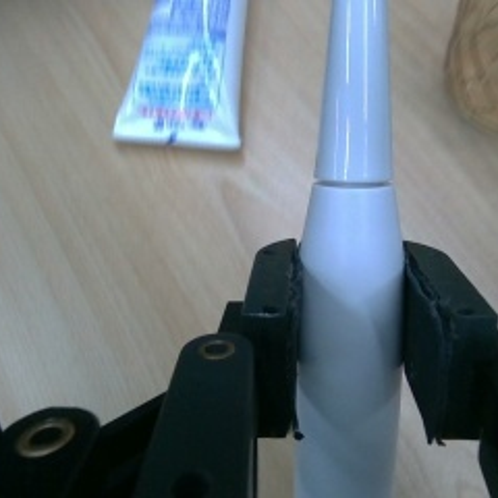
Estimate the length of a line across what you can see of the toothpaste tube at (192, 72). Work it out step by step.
Real span ≈ 4.8 cm
Edges: (136, 70), (240, 75)
Span in pixels = √((240 − 136)² + (75 − 70)²) = 104 px
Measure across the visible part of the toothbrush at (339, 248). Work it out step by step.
Real span ≈ 2.0 cm
Edges: (301, 248), (401, 250)
Span in pixels = √((401 − 301)² + (250 − 248)²) = 100 px
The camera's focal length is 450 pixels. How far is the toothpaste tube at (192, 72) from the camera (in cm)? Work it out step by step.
Depth = focal length × real span / span in pixels = 450 × 4.8 / 104 = 20.8 cm
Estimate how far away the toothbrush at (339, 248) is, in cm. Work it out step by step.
Depth = focal length × real span / span in pixels = 450 × 2.0 / 100 = 9.0 cm
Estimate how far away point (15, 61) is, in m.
0.238
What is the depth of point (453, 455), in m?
0.165
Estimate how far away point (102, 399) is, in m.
0.178
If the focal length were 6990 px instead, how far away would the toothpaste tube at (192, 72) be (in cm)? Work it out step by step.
Depth = focal length × real span / span in pixels = 6990 × 4.8 / 104 = 322.6 cm
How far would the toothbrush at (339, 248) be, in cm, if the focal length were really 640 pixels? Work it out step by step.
Depth = focal length × real span / span in pixels = 640 × 2.0 / 100 = 12.8 cm
